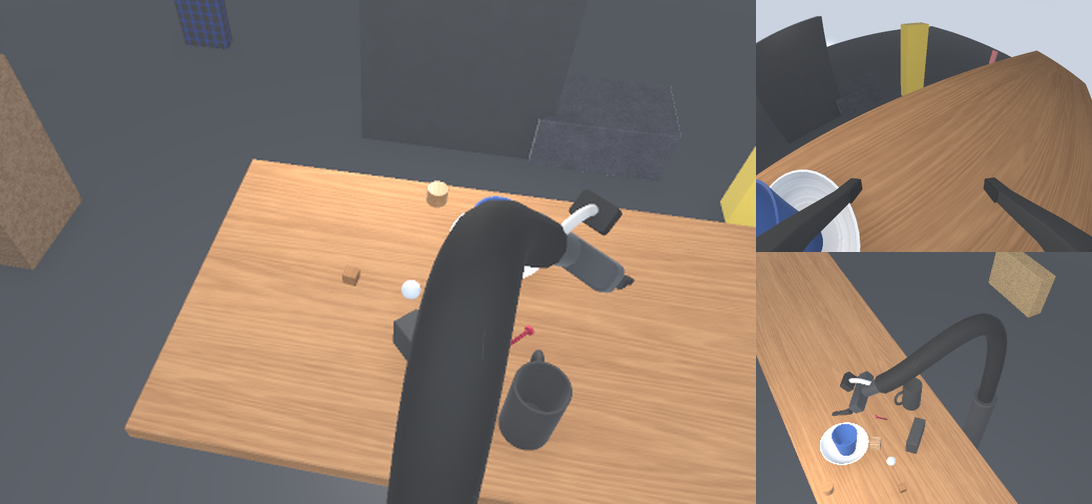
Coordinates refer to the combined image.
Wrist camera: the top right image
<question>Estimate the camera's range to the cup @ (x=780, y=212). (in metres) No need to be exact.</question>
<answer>0.06 metres</answer>
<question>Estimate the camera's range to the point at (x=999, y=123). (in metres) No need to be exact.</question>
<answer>0.26 metres</answer>
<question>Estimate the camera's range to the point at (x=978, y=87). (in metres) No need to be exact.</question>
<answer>0.34 metres</answer>
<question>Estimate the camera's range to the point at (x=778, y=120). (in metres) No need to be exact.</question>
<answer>0.94 metres</answer>
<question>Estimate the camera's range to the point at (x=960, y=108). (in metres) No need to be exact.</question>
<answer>0.28 metres</answer>
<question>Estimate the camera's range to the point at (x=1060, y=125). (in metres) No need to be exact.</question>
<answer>0.28 metres</answer>
